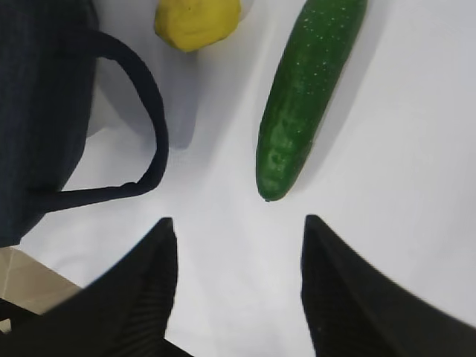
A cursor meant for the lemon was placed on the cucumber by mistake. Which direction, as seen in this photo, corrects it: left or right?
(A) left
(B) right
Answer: (A)
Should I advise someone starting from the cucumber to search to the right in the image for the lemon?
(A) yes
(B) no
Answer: (B)
